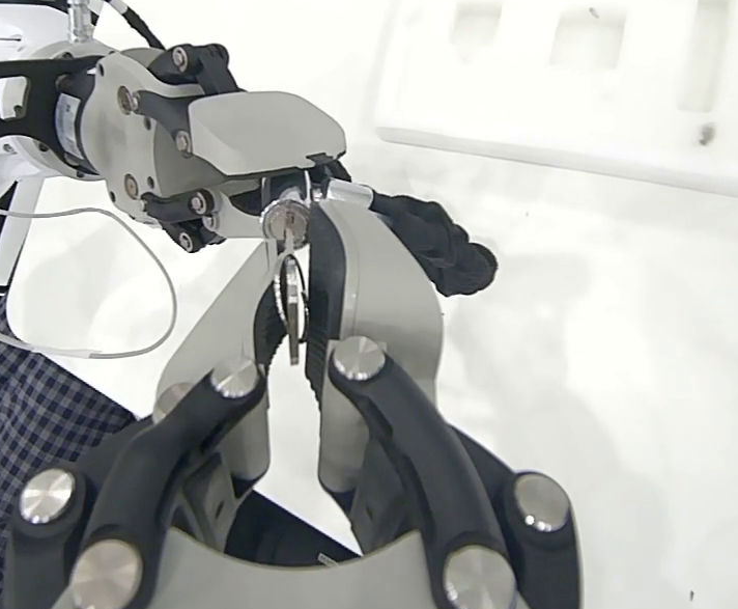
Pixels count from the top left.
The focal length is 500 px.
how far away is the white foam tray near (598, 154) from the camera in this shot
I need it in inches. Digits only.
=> 15
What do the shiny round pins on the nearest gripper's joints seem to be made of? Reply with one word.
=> Metal
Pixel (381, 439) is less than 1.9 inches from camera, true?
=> No
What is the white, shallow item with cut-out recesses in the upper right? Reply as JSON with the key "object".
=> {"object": "tray"}
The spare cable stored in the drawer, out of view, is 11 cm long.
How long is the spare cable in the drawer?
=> The spare cable is 11 cm long.
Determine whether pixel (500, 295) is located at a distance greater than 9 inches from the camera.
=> Yes
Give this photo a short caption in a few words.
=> Two robot grippers meeting over a white surface
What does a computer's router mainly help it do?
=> Connect to a network
